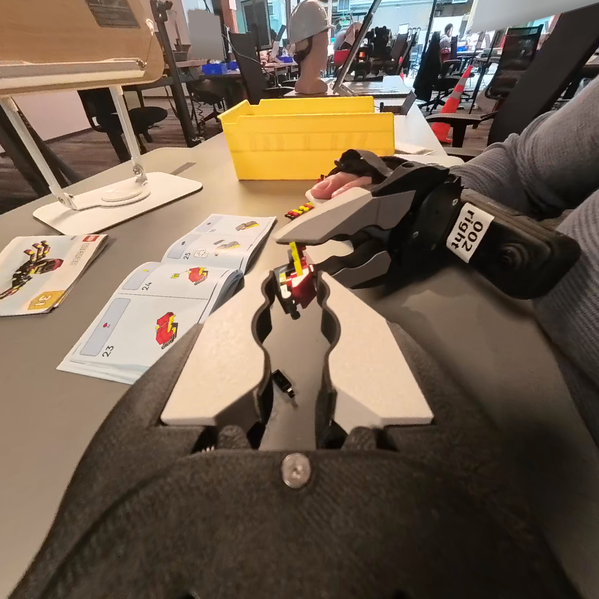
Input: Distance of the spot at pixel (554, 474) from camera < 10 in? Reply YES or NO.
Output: YES.
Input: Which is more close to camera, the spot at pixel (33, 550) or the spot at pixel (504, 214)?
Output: spot at pixel (33, 550)
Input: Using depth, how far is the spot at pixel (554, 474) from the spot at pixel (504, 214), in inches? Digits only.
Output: 6.4
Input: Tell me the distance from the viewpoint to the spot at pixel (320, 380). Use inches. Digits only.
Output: 7.2
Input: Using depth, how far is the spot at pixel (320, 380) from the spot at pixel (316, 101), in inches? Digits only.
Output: 23.7
